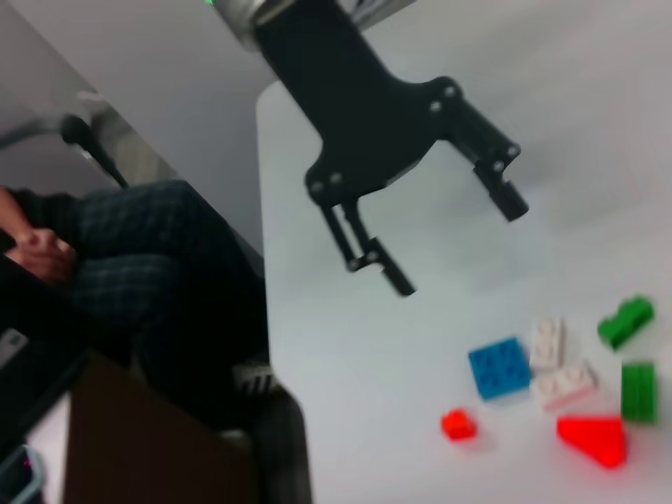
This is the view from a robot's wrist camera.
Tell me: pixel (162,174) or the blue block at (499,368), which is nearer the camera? I'd say the blue block at (499,368).
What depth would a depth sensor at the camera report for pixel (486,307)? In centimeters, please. 41.6 centimeters.
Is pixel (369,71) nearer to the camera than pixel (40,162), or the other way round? pixel (369,71)
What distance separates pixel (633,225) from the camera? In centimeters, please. I'd estimate 39.7 centimeters.
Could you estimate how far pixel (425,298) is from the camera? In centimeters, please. I'd say 44.5 centimeters.
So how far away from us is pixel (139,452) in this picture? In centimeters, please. It's roughly 95.5 centimeters from the lens.
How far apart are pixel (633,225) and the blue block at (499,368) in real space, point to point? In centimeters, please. My estimate is 12.4 centimeters.
